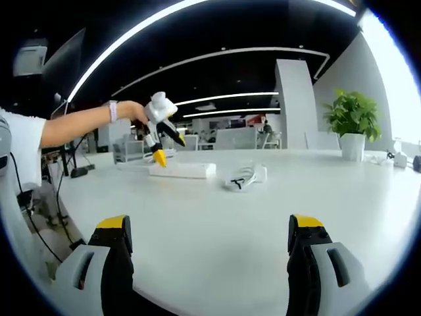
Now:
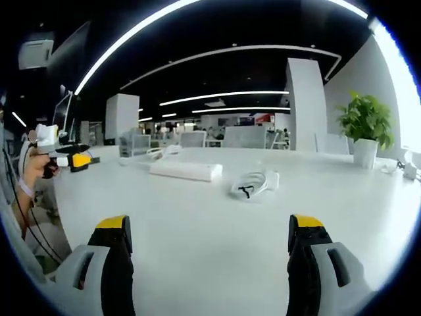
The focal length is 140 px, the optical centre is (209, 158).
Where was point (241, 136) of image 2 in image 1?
[233, 138]
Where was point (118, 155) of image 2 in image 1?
[112, 162]
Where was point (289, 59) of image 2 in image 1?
[277, 60]
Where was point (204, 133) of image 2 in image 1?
[196, 137]
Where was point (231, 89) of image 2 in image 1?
[222, 92]
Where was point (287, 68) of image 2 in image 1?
[276, 69]
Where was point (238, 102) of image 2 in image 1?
[228, 105]
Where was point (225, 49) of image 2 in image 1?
[215, 53]
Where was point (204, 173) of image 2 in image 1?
[199, 172]
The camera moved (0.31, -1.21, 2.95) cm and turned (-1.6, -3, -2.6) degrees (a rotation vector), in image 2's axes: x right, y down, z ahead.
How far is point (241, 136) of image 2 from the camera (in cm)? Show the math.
Match in image 1: (233, 138)
Lens distortion: small
Corrected for the turn = (233, 138) rotated by (1.6, 3, 2.6) degrees = (242, 135)
Parallax in x = 242 - 241 = 1 px, too small to triangulate
Depth by eye: about 138.5 cm
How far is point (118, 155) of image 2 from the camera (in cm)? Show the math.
Match in image 1: (112, 162)
Lens distortion: too large to triangulate
Depth by eye: about 195.7 cm
